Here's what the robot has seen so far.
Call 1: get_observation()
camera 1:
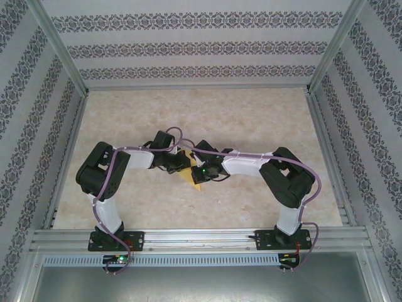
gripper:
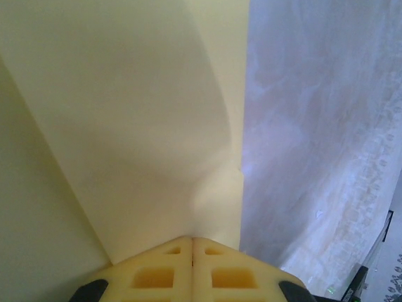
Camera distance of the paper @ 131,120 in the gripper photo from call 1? I'd say 2.6 inches.
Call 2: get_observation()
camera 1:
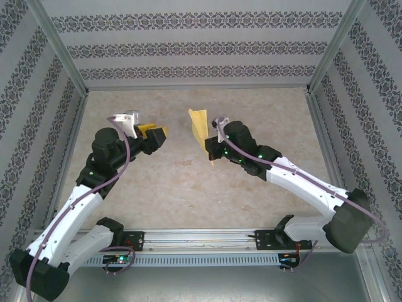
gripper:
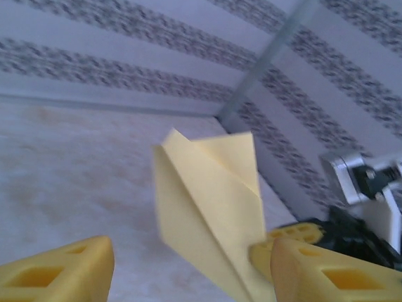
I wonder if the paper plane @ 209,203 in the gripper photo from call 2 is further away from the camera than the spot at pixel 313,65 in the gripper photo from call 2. No
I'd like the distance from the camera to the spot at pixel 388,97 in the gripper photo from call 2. It's 26.5 inches away.
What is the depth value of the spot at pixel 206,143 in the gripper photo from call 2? 9.6 inches from the camera.
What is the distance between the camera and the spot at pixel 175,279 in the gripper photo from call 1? I'd estimate 2.5 inches.
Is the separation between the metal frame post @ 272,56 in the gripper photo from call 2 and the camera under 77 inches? Yes
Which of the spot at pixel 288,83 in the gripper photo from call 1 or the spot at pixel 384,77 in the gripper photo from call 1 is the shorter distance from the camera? The closer one is the spot at pixel 288,83 in the gripper photo from call 1.
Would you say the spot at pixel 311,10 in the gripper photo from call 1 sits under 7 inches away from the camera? Yes
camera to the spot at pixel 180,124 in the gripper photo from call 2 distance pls 31.2 inches.
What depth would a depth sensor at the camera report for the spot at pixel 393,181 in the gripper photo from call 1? Around 19.6 inches.
